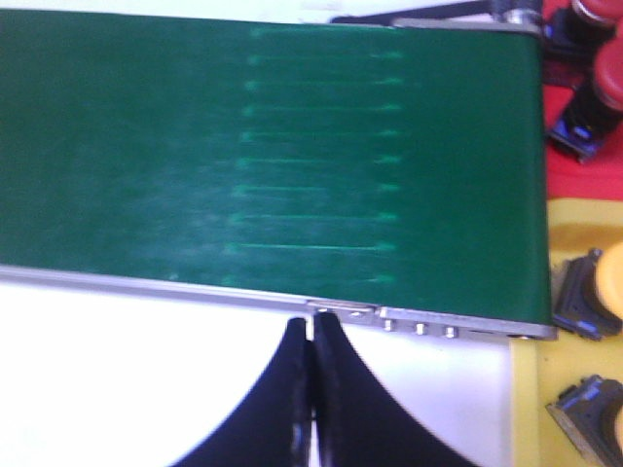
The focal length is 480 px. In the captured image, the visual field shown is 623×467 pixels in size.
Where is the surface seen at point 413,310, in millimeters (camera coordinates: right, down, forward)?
(47, 40, 218)

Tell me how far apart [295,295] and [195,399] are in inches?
4.23

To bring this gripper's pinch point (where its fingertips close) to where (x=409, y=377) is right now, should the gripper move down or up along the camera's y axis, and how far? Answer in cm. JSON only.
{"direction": "down", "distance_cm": 5.8}

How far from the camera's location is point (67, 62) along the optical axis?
26.5 cm

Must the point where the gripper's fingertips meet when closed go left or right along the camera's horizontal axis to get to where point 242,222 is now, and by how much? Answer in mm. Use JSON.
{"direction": "left", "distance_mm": 35}

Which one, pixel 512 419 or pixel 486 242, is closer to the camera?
pixel 486 242

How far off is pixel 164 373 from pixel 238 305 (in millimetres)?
57

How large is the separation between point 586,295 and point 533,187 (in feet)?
0.200

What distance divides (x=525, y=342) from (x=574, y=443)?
2.41 inches

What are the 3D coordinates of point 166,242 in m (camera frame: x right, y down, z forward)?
(-0.069, 0.010, 0.234)

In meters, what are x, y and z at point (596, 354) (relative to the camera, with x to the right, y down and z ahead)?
(0.162, 0.075, 0.273)

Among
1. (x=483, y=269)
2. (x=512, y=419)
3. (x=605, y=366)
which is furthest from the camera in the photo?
(x=605, y=366)

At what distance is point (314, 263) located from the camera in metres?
0.227

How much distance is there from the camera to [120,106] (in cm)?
25.6

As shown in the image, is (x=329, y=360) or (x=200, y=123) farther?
(x=200, y=123)

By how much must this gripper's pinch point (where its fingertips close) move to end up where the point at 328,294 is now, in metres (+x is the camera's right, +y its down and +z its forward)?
(0.006, 0.002, 0.106)

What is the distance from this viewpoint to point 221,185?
0.240 metres

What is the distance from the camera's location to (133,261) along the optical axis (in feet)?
0.761

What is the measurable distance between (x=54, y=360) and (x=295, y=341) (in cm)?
25.2

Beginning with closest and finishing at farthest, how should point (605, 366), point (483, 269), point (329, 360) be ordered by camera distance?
point (329, 360) < point (483, 269) < point (605, 366)

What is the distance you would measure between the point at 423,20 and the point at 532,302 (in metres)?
0.154

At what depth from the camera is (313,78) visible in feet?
0.830

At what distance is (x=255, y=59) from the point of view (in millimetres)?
258

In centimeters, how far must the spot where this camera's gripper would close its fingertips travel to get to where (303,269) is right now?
11.0

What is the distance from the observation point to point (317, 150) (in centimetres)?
24.2

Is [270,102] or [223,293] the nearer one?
[223,293]

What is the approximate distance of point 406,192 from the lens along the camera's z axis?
23.3 centimetres
